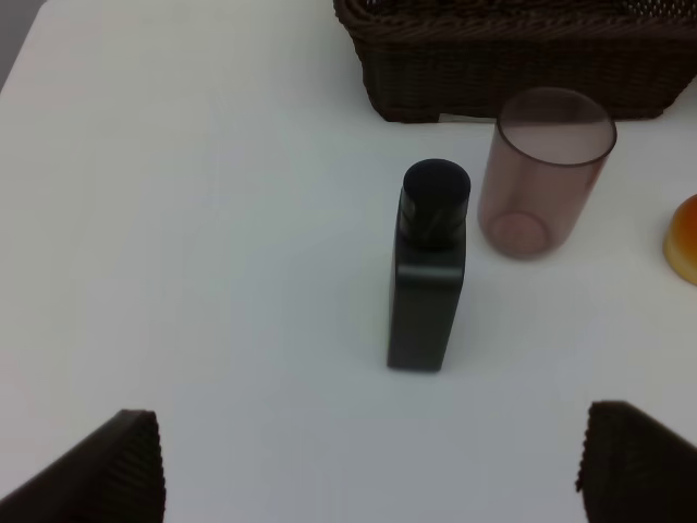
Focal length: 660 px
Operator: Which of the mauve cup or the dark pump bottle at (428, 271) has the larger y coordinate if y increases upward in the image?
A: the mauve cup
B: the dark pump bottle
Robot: A
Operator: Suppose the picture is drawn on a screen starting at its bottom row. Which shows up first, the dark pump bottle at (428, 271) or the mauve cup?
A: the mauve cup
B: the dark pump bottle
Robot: B
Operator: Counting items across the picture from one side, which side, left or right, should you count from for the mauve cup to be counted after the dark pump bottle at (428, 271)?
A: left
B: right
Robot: A
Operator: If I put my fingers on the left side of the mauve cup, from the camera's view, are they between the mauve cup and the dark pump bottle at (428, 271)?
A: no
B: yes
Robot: B
